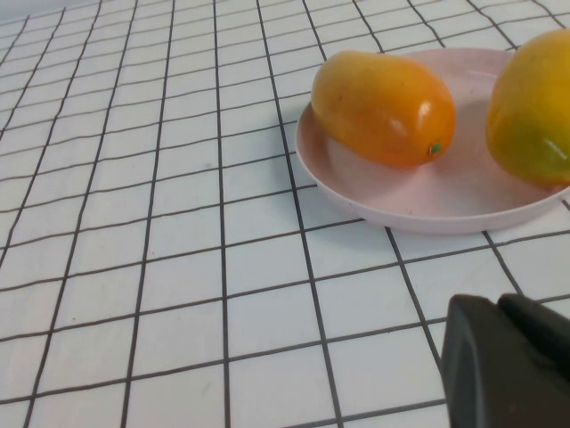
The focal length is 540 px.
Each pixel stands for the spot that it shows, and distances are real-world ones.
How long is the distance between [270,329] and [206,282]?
51 mm

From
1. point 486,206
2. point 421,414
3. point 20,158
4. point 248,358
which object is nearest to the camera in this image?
point 421,414

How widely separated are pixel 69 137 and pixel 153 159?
9.2 cm

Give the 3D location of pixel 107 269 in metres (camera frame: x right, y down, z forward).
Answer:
(-0.102, 0.028, 0.315)

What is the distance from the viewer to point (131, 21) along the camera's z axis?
0.605m

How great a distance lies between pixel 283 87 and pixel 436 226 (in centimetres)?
20.8

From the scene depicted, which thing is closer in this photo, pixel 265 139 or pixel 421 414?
pixel 421 414

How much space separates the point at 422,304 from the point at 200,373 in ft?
0.360

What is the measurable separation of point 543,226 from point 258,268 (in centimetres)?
15.0

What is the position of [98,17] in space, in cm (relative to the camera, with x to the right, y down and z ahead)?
(-21.4, -23.9, 63.5)

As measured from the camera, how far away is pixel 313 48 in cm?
47.6

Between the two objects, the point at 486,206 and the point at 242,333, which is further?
the point at 486,206

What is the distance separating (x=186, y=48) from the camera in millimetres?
523

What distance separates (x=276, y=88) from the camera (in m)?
0.435

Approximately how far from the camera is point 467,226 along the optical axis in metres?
0.273

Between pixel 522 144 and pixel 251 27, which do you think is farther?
pixel 251 27

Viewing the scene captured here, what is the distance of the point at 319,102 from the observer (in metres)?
0.336

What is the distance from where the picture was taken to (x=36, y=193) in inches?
15.21

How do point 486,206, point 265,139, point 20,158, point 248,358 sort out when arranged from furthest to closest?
point 20,158
point 265,139
point 486,206
point 248,358

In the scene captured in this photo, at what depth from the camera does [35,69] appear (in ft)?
1.822

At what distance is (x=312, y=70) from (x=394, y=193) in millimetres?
174

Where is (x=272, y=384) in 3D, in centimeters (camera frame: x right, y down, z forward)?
(-0.4, 7.3, 24.1)

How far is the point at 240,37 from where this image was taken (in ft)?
1.712
